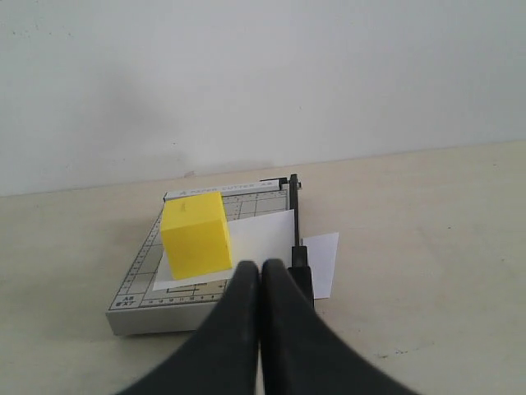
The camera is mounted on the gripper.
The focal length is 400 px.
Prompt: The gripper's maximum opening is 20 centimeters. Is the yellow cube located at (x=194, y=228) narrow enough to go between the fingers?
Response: yes

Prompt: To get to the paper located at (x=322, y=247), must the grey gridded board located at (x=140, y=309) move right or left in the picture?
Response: right

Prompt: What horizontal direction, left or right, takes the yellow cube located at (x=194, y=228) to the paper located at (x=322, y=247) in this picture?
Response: right

